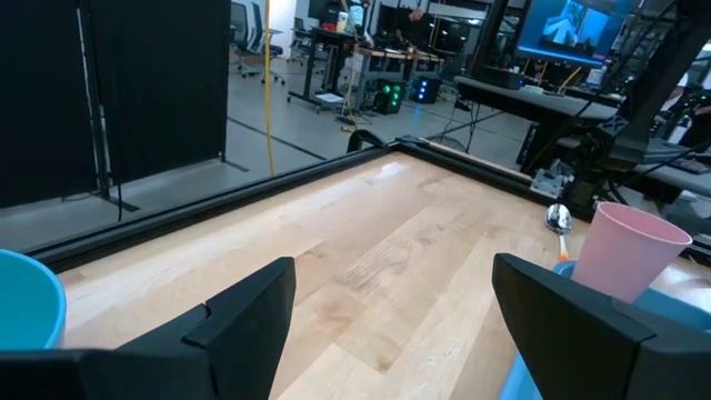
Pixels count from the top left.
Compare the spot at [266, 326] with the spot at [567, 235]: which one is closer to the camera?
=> the spot at [266, 326]
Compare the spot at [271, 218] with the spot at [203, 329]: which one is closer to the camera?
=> the spot at [203, 329]
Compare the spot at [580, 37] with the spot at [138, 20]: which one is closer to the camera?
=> the spot at [580, 37]
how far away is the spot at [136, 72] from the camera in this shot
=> 1921 mm
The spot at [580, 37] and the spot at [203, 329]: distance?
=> 1546 mm
